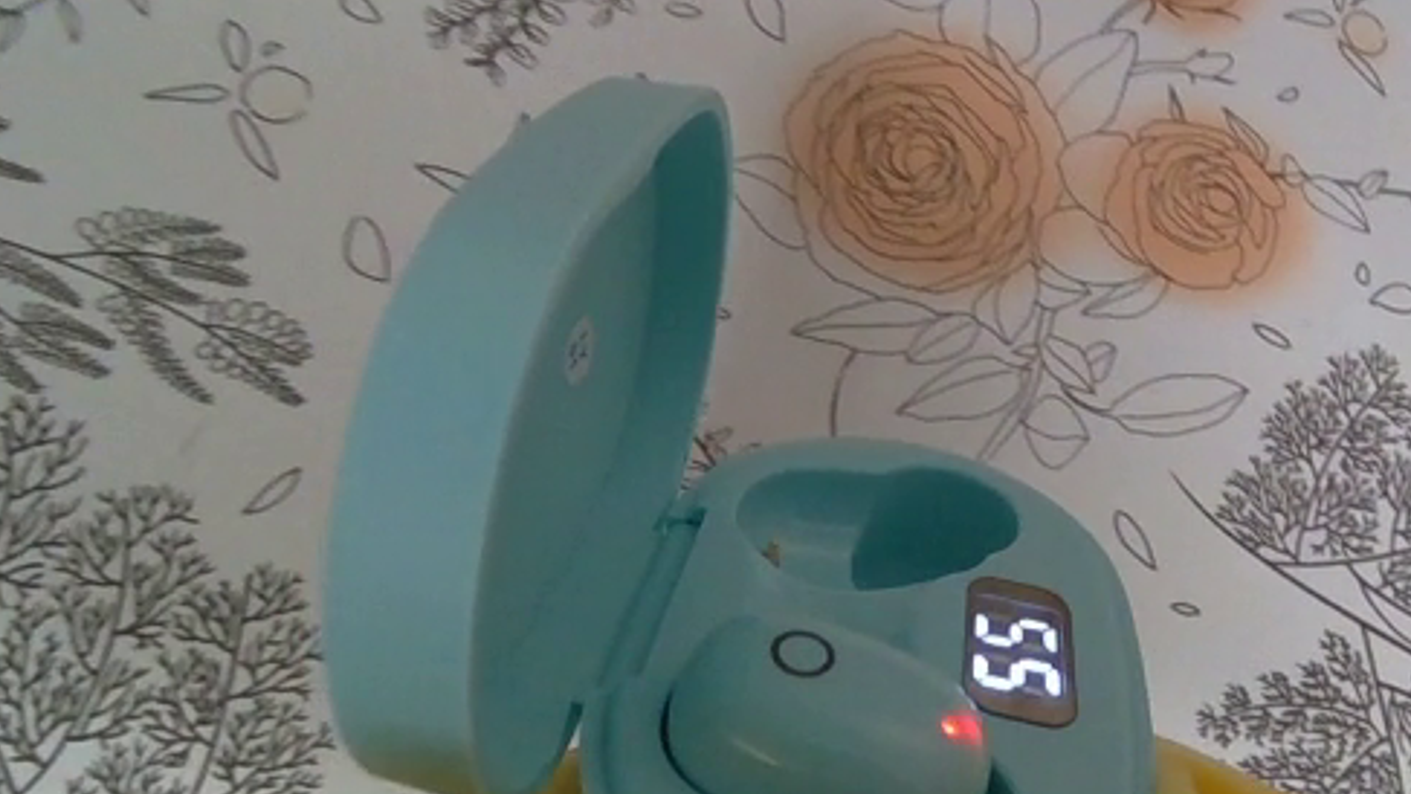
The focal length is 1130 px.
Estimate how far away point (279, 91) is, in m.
0.14
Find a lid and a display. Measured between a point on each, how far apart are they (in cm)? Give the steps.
Lid: at (551, 236), depth: about 5.8 cm
Display: at (1021, 659), depth: about 8.3 cm
Gap across the image: about 3.9 cm
Depth gap = 8.3 - 5.8 = 2.5 cm
Total distance = sqrt(gap across the image^2 + depth gap^2) = sqrt(3.9^2 + 2.5^2) = 4.6 cm
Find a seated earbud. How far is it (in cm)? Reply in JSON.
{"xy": [821, 731], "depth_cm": 6.7}
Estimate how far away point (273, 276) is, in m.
0.14
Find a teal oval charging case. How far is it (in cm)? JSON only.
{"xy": [531, 578], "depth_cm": 7.5}
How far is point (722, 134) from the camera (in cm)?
8.5
